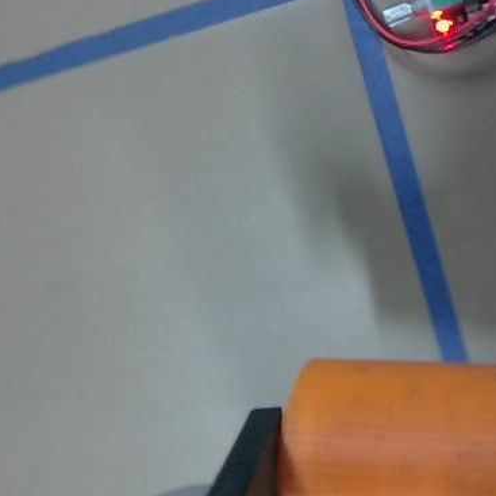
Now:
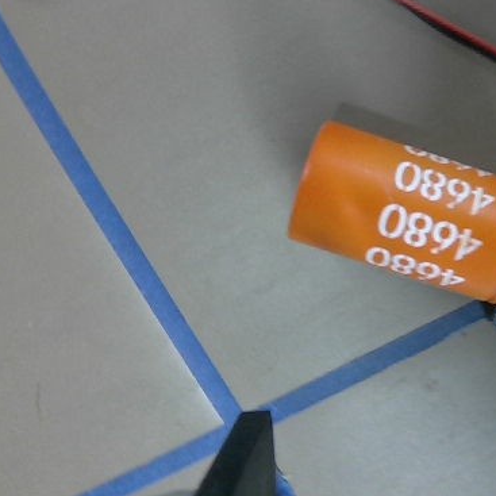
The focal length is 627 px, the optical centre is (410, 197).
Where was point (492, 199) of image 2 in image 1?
out of view
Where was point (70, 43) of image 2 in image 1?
[458, 133]
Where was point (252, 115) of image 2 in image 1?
out of view
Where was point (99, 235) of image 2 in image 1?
[430, 325]
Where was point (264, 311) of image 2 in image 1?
out of view
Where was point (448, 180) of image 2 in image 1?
out of view
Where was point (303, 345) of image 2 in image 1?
out of view
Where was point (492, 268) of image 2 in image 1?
out of view
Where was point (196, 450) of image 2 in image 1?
out of view
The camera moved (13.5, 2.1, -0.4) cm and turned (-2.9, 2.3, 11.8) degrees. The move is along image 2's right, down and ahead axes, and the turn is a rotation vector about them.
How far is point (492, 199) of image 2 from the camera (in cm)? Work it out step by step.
Match in image 1: out of view, so can't triangulate
Estimated depth ≈ 21.6 cm
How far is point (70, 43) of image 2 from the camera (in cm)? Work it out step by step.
Match in image 1: (458, 133)
Lens distortion: small
With the camera's turn undone = (458, 133) rotated by (2.9, -2.3, -11.8) degrees = (416, 95)
Shift in x = 416 - 70 = 346 px
Pixels from centre = 416 - 410 = 6 px
Depth = (focal length * move right - pixels from centre * move ahead) / shift = (627 * 13.5 - 6 * (-0.4)) / 346 = (8464.5 - (-2.4)) / 346 = 8466.9 / 346 = 24.5 cm
